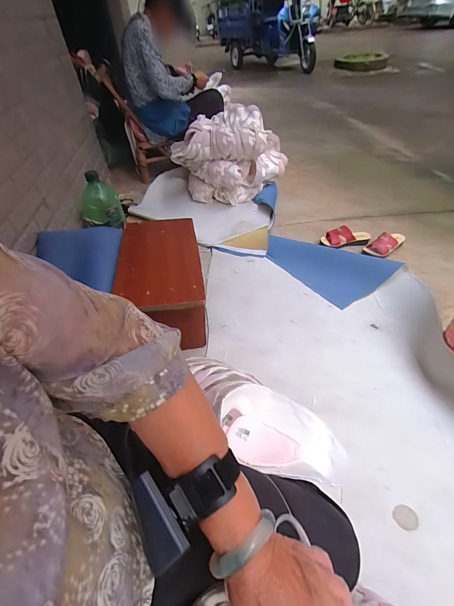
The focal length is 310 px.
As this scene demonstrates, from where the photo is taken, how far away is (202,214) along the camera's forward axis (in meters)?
1.564

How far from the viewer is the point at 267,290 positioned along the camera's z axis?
1188mm

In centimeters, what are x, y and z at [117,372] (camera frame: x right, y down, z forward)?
(-8.7, 5.5, 24.6)

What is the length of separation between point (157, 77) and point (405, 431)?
174.4cm

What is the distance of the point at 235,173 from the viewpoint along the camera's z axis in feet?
4.928

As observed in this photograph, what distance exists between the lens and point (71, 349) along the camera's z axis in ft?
0.743

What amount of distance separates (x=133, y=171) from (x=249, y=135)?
2.782ft

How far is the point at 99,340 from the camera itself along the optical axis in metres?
0.242

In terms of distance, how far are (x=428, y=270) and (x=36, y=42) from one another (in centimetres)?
166.7

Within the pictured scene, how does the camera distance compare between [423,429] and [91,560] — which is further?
[423,429]

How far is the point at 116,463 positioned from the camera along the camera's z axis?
32.9 cm

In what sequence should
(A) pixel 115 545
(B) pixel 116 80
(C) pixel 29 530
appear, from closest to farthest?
(C) pixel 29 530, (A) pixel 115 545, (B) pixel 116 80

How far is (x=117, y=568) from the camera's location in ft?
0.826

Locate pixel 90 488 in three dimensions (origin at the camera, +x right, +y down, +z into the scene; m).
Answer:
(-0.120, 0.163, 0.270)

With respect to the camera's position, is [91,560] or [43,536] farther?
[91,560]

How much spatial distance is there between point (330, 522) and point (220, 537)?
17.8cm

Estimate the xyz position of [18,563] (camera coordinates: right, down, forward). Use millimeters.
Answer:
(-110, 137, 163)

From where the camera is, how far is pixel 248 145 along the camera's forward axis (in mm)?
1412

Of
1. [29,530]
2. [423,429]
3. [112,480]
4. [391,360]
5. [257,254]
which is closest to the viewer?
[29,530]

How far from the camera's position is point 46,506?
188 millimetres

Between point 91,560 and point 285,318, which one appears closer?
point 91,560

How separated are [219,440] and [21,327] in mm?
183

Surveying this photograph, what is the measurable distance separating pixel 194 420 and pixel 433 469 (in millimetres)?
727
